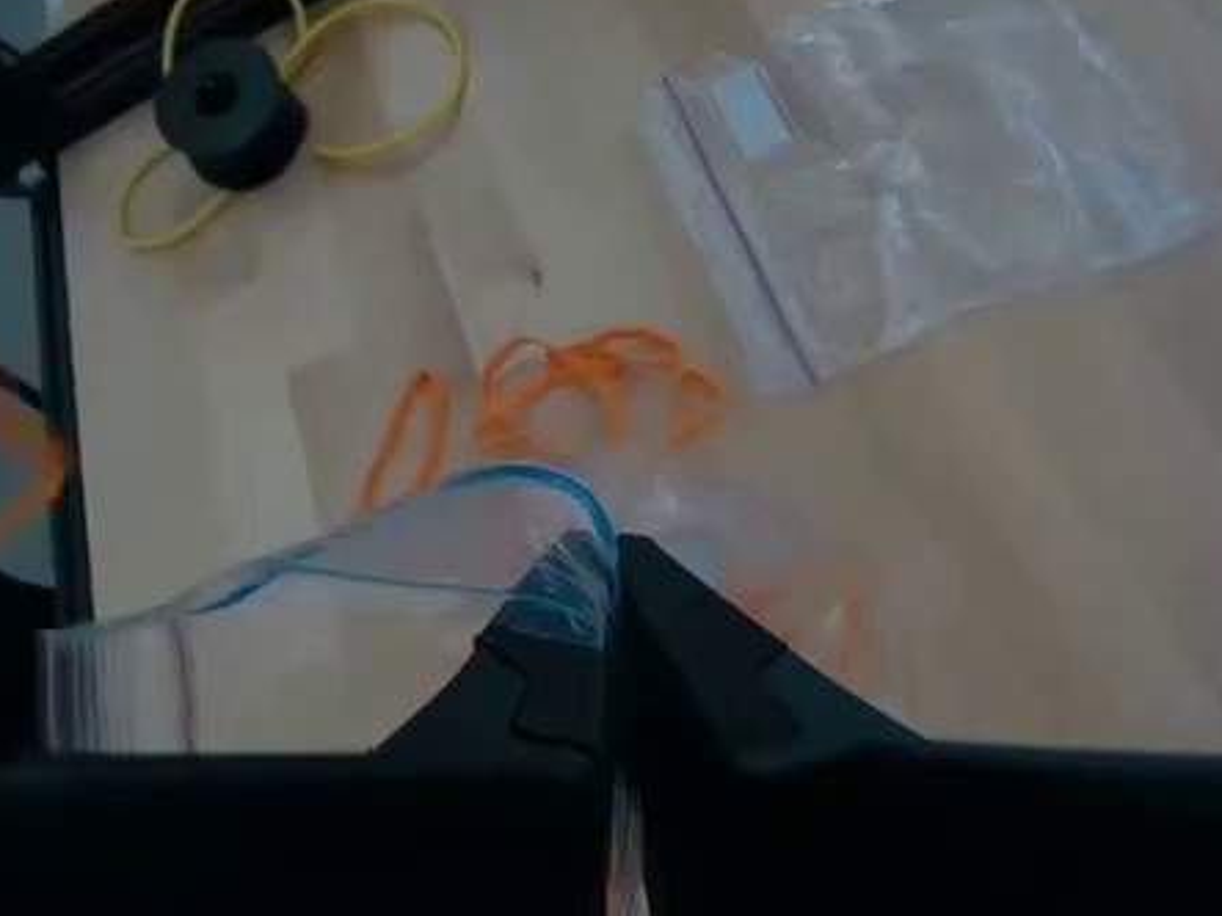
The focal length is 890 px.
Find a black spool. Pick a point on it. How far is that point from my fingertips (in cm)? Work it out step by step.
Where the fingertips would meet: pixel (594, 575), depth ≈ 10.9 cm
Black spool: pixel (233, 117), depth ≈ 43.9 cm
Ahead = object depth - fingertip depth = 43.9 - 10.9 = 33.0 cm
Right of the fingertips ≈ -14.7 cm
Down from the fingertips ≈ -17.0 cm
Straight-line distance = √(ahead² + right² + down²) = √(33.0² + (-14.7)² + (-17.0)²) = 39.9 cm
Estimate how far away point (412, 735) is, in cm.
6.0
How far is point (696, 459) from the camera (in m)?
0.330
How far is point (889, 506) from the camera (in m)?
0.300
